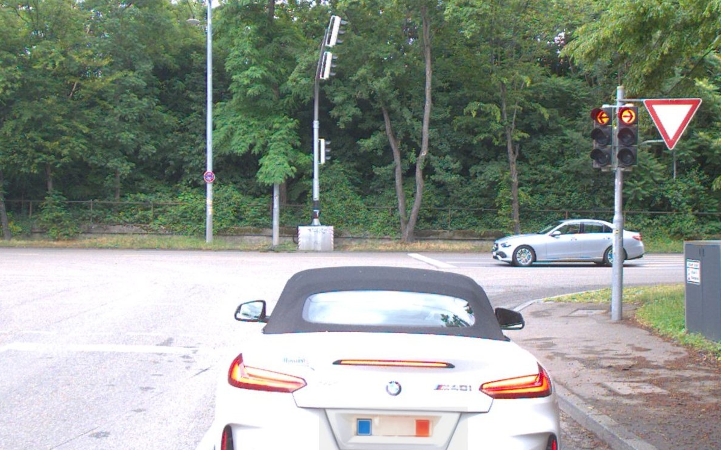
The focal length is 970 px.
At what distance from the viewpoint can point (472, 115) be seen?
3907cm

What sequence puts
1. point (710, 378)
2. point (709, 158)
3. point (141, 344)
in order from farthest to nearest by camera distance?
point (709, 158) → point (141, 344) → point (710, 378)

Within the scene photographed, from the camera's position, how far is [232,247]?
129 ft

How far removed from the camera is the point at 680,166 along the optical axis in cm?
4572

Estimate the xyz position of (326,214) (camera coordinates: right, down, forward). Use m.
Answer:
(-1.43, -0.44, 40.99)

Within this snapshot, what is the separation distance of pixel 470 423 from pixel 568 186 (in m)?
37.7

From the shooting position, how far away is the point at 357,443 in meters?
4.59

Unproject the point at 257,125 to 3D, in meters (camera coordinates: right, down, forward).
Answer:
(-4.31, -4.00, 40.90)

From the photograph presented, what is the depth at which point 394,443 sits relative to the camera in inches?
180

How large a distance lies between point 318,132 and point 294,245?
6.60m

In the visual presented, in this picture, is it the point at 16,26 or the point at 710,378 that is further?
the point at 16,26

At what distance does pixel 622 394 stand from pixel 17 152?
33.4 m

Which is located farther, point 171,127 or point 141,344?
point 171,127

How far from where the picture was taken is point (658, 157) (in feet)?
155

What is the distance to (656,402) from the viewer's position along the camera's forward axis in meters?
8.50

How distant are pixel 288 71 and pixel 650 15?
2668 centimetres

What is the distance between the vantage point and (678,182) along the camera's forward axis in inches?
1638

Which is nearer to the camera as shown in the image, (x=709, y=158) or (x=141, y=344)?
(x=141, y=344)

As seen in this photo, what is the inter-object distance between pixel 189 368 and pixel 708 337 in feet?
21.8

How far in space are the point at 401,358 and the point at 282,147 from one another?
1410 inches

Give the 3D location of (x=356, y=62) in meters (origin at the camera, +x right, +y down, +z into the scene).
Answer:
(-0.17, -6.49, 40.81)

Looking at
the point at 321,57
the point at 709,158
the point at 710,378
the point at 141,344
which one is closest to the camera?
the point at 710,378

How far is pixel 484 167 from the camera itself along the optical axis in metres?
41.4
